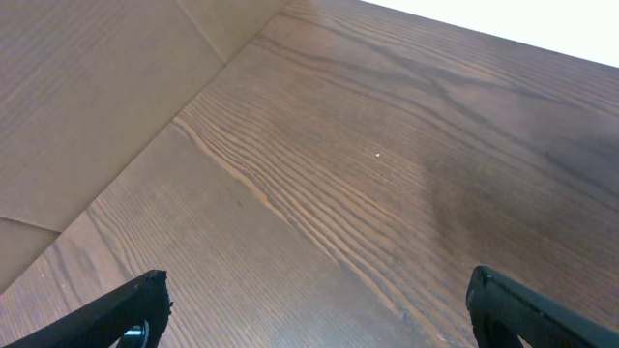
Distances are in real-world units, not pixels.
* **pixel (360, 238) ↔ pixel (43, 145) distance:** 43.4 centimeters.
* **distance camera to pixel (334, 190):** 37.5 centimeters.
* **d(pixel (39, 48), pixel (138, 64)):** 11.2 centimeters.
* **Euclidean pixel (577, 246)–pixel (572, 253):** 0.8 centimeters.
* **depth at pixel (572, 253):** 27.7 centimeters.
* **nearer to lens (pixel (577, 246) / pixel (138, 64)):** Pixel (577, 246).
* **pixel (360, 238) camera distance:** 34.0 centimeters.
